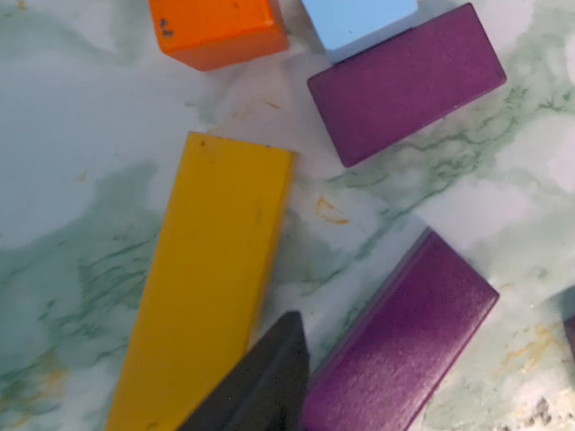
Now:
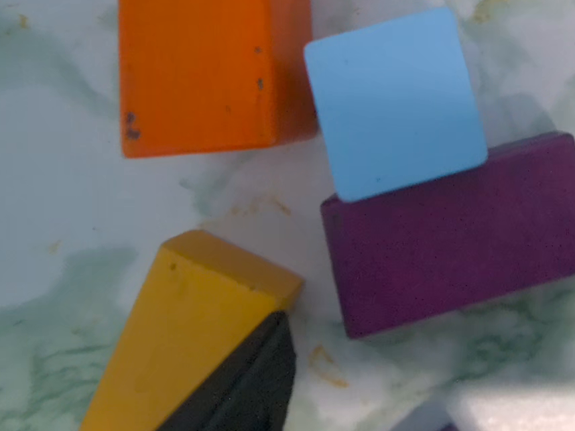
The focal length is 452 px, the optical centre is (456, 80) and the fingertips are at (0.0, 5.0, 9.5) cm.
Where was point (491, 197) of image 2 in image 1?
[426, 49]
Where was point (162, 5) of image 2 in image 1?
out of view
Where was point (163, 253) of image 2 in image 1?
[192, 136]
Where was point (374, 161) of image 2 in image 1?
[345, 23]
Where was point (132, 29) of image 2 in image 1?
out of view
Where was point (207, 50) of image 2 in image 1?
out of view
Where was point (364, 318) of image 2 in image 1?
[354, 149]
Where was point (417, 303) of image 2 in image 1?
[390, 131]
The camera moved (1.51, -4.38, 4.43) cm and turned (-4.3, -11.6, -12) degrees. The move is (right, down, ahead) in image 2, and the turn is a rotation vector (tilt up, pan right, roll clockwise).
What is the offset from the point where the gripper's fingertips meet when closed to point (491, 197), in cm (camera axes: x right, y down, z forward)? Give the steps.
Same point in image 1: (426, 49)
Lens distortion: small
With the camera's turn undone = (426, 49) rotated by (4.3, 11.6, 12) degrees = (528, 18)
Disparity in y = 18 - 197 = -179 px
Pixels from centre = 18 - 80 = -62 px
Depth = (focal length × move down - pixels from centre × move ahead) / disparity = (452 × (-4.38) - (-62) × 4.43) / (-179) = (-1979.76 - (-274.66)) / (-179) = -1705.1 / (-179) = 9.5 cm
Right of the camera ≈ 0.7 cm
Down from the camera ≈ 2.3 cm
From the fingertips = (right, down, depth) - fingertips = (0.7, 2.3, 9.5) - (0.0, 5.0, 9.5) = (0.7, -2.7, 0.0) cm
Would the fingertips close on that exact spot? no
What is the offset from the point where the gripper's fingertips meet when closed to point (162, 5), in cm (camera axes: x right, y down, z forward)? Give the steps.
Same point in image 1: out of view, so can't triangulate
Estimated depth ≈ 8.7 cm
Right of the camera = (x - centre x) × depth / focal length = (162 - 456) × 8.7 / 452 = -5.7 cm
Down from the camera = (y - centre y) × depth / focal length = (5 - 80) × 8.7 / 452 = -1.4 cm
From the fingertips = (right, down, depth) - fingertips = (-5.7, -1.4, 8.7) - (0.0, 5.0, 9.5) = (-5.7, -6.4, -0.8) cm
Would the fingertips close on that exact spot? no
